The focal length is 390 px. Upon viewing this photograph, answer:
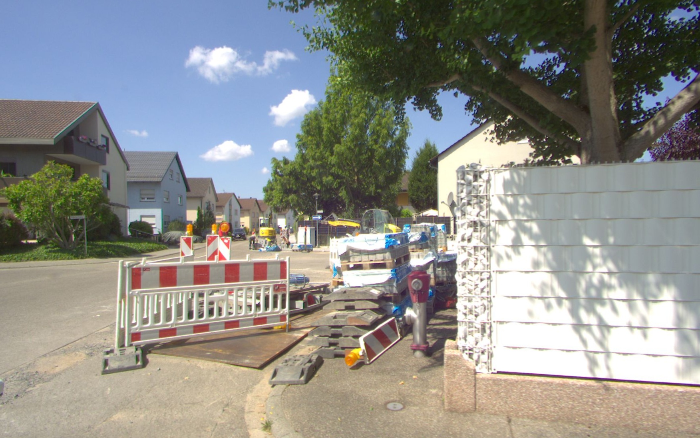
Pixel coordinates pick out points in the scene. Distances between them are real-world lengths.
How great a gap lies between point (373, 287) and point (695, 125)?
490 cm

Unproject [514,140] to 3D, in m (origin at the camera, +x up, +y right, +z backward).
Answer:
(1.32, 2.87, -6.88)

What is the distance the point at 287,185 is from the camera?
33645 mm

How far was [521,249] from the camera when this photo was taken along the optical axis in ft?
10.5

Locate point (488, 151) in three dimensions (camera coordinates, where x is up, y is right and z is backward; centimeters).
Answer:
(465, 996, -2828)

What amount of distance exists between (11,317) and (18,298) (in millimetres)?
1655

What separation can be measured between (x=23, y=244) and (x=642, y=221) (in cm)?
2721

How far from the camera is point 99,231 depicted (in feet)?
87.0

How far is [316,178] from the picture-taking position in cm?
3203

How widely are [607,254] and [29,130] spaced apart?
31.9 metres

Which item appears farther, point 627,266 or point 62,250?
point 62,250

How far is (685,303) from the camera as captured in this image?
2891 millimetres

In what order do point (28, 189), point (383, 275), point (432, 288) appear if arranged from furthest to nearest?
point (28, 189)
point (383, 275)
point (432, 288)

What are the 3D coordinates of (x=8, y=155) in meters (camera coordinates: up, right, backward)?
(3.96, -21.92, -25.37)

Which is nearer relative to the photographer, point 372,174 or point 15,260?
point 15,260

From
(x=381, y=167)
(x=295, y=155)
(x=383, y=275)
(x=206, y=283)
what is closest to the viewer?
(x=206, y=283)

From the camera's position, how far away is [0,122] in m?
25.8

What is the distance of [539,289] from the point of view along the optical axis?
3.15 m

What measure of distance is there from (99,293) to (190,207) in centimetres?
5963

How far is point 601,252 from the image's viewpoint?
10.0 feet

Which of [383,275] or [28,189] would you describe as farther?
[28,189]

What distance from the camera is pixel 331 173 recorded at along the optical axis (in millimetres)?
34951

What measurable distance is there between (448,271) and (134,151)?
49417 mm
